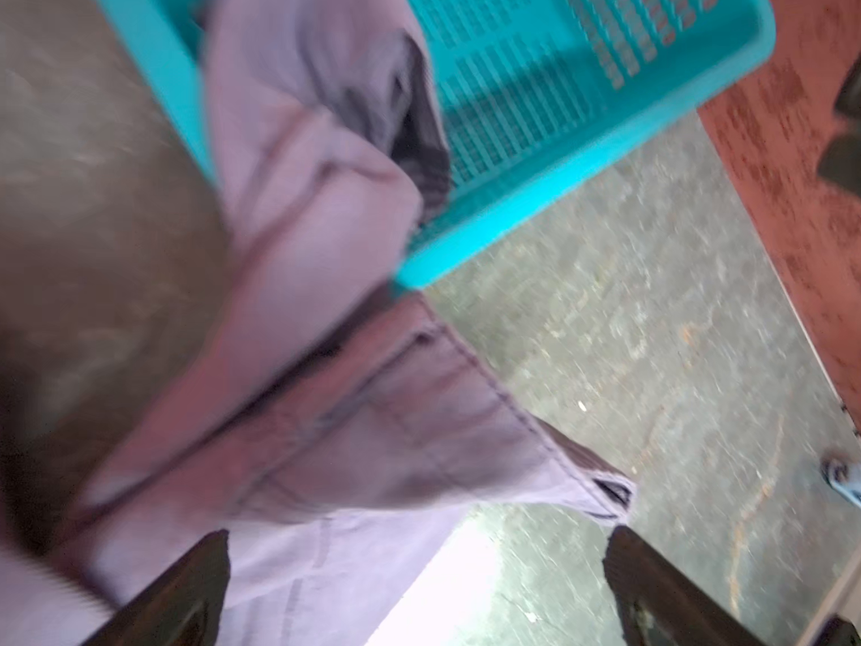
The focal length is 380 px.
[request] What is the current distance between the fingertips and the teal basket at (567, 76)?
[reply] approx. 36.6 cm
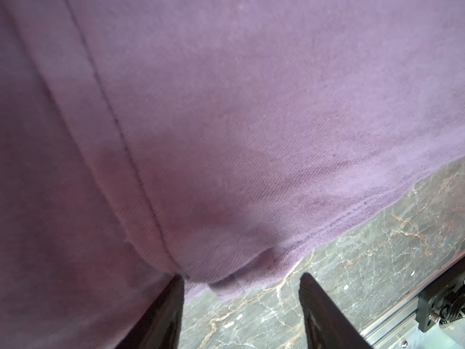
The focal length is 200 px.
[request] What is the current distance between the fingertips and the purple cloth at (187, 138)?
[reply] approx. 6.9 cm
